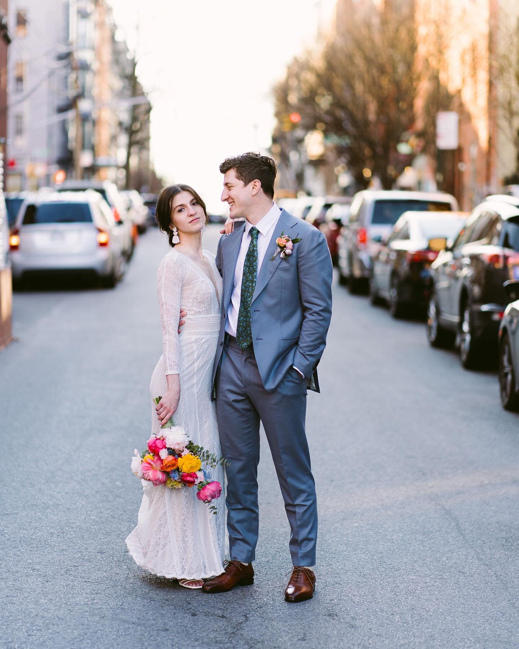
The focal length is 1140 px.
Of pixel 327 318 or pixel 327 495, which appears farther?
pixel 327 495

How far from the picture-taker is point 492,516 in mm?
6270

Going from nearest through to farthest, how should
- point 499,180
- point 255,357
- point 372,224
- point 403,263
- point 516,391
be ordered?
point 255,357 < point 516,391 < point 403,263 < point 372,224 < point 499,180

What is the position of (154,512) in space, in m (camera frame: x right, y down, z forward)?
(-0.45, 0.81, 4.96)

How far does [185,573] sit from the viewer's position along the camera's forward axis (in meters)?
4.92

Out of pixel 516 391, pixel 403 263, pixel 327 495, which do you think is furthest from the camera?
pixel 403 263

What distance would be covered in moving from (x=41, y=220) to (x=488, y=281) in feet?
38.6

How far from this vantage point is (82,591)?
495cm

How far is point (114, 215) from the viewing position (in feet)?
80.4

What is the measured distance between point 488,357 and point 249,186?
7.80 m

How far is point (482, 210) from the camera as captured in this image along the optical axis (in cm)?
1264

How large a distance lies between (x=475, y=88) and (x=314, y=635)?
2840 centimetres

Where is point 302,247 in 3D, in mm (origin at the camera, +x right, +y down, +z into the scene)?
(177, -320, 4730)

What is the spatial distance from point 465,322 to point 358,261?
8738 mm

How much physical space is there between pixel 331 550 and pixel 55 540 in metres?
1.39

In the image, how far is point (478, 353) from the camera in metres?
11.9

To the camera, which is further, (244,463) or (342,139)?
(342,139)

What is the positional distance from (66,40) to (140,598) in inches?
2953

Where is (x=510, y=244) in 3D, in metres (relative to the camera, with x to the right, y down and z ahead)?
(2.51, -0.80, 11.45)

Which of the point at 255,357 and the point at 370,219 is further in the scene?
the point at 370,219

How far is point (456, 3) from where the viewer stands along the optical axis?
3628 centimetres

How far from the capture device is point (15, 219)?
21719mm

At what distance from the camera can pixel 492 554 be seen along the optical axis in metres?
5.54
